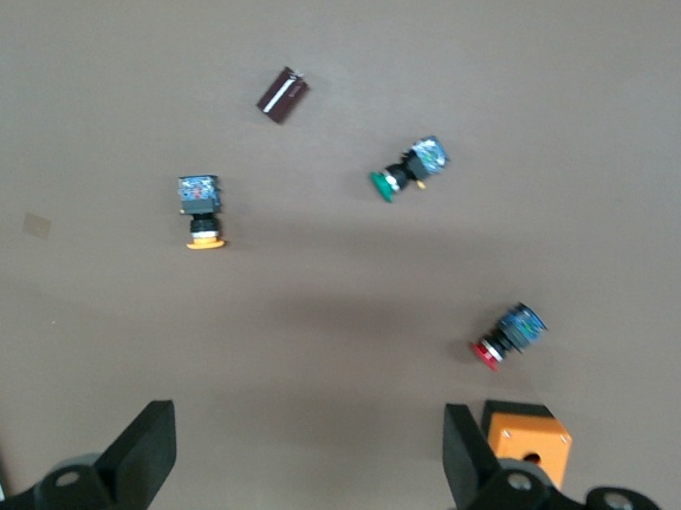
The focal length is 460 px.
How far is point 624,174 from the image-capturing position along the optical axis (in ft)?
1.62

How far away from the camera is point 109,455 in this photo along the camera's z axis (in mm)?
119

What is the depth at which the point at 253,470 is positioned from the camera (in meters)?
0.58

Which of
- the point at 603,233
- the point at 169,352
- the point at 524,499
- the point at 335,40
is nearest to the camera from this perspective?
the point at 524,499

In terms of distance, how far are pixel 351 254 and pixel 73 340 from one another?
349mm

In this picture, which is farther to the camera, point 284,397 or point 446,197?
point 284,397

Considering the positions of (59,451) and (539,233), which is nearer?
(539,233)

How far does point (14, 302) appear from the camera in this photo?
0.54 m

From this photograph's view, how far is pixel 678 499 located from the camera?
0.58m

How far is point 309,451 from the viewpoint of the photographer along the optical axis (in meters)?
0.57

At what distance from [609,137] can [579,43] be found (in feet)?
0.34

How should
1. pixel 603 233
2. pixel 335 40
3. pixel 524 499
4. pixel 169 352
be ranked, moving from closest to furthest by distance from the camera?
1. pixel 524 499
2. pixel 335 40
3. pixel 603 233
4. pixel 169 352

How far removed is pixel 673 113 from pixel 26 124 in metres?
0.70

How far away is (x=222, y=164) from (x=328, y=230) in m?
0.14

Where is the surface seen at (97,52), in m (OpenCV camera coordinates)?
(-0.257, -0.215, 0.478)

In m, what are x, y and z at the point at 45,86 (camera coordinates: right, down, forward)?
(-0.317, -0.181, 0.487)

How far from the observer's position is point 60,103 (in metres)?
0.49

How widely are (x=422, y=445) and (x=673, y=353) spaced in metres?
0.32

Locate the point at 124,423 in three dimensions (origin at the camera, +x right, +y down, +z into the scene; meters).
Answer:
(-0.268, 0.210, 0.571)

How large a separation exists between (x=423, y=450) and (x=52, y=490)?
532 millimetres

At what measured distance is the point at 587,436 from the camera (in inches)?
22.09

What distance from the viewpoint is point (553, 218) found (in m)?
0.51

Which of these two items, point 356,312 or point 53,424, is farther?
point 53,424
